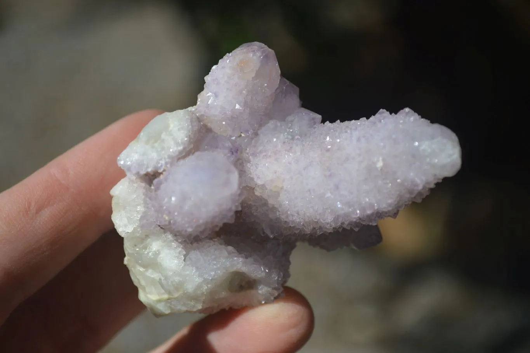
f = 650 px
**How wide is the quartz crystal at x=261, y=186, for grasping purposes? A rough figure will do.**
approx. 7 cm

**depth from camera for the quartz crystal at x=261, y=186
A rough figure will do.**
approx. 18 cm

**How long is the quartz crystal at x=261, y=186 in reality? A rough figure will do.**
approx. 10 cm

